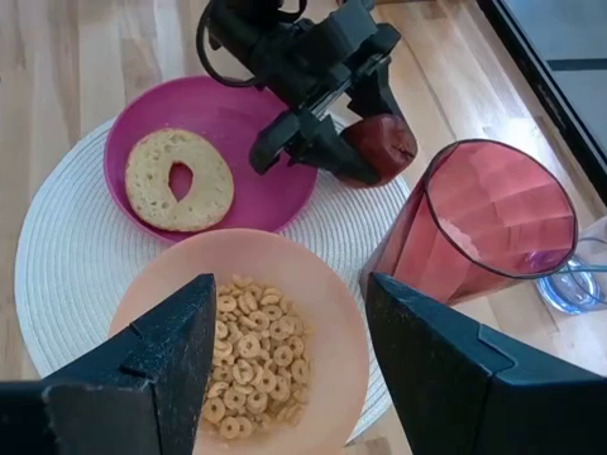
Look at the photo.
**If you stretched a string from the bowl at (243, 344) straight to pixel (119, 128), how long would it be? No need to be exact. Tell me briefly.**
The straight-line distance between the bowl at (243, 344) and pixel (119, 128) is 23 centimetres.

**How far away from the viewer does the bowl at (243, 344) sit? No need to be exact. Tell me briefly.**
From the lens, the bowl at (243, 344) is about 30 centimetres away.

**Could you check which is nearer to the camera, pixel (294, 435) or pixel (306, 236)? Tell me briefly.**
Depth-wise, of pixel (294, 435) and pixel (306, 236), the nearer is pixel (294, 435).

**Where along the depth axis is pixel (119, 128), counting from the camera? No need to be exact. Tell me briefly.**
The distance from the camera to pixel (119, 128) is 37 centimetres.

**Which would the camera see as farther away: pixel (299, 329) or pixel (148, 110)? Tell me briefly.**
Ranking pixel (299, 329) and pixel (148, 110) by depth, the farther comes out as pixel (148, 110).

